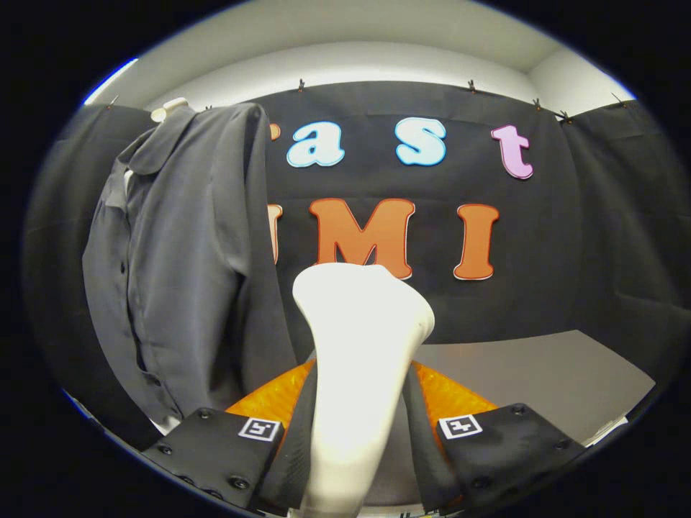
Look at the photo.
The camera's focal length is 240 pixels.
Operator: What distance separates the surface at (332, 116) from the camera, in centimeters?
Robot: about 85.5 centimetres
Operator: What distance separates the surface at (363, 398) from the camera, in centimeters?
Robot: about 9.2 centimetres
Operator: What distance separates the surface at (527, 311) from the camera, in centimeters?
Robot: about 80.2 centimetres
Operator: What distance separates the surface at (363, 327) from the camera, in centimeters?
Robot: about 12.7 centimetres
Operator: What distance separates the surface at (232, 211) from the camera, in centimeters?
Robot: about 20.2 centimetres
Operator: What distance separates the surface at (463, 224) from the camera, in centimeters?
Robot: about 82.4 centimetres
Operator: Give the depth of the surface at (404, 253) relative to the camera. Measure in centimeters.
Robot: about 86.6 centimetres
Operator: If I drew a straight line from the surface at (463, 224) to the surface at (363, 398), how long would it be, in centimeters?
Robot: about 88.7 centimetres
